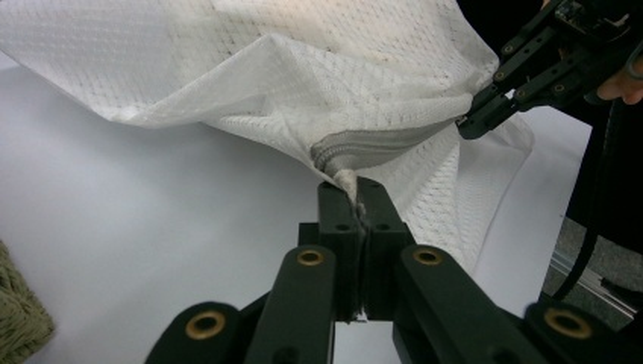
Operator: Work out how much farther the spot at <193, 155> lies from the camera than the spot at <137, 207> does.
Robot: about 40 millimetres
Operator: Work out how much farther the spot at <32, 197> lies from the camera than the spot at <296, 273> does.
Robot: about 144 millimetres
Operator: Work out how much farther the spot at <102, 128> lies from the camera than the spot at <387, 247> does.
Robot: about 182 millimetres
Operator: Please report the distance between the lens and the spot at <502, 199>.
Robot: about 299 millimetres
